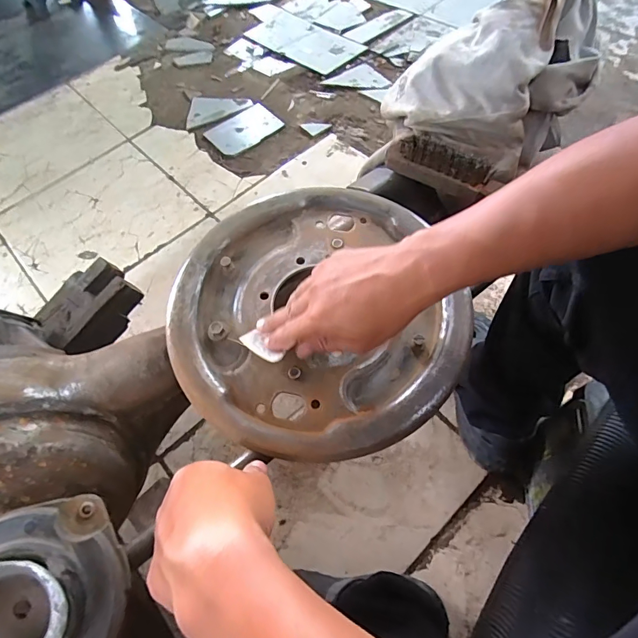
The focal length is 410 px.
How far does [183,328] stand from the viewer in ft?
1.323

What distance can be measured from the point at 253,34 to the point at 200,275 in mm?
1174

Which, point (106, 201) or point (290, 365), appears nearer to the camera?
point (290, 365)

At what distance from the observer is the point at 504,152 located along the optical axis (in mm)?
478

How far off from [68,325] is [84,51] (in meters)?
1.166

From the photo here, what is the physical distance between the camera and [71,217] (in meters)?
0.952

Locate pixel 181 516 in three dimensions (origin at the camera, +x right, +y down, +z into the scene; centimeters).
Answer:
(-7.6, 10.9, 22.7)

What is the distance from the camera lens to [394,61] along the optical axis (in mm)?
1175

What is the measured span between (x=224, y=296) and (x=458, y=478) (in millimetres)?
485

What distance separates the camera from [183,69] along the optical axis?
1186 mm

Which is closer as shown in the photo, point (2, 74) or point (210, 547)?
point (210, 547)

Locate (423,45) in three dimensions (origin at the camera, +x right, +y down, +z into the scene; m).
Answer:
(0.303, -0.791, 1.190)

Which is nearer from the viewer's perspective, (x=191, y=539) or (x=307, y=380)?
(x=191, y=539)

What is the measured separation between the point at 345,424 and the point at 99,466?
0.753ft

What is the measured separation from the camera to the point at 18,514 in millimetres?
300

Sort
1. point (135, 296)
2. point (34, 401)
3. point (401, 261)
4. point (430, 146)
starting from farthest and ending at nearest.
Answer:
point (135, 296) → point (430, 146) → point (34, 401) → point (401, 261)

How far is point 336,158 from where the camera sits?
1.018m

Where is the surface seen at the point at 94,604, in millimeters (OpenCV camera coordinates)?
(-158, 201, 289)

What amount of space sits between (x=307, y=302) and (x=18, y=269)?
0.859 meters

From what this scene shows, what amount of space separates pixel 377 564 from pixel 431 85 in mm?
648

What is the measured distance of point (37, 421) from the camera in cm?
34.9

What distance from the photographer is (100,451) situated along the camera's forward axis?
38.1 centimetres

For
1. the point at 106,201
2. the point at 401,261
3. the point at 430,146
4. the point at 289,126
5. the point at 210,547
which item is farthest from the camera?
the point at 289,126
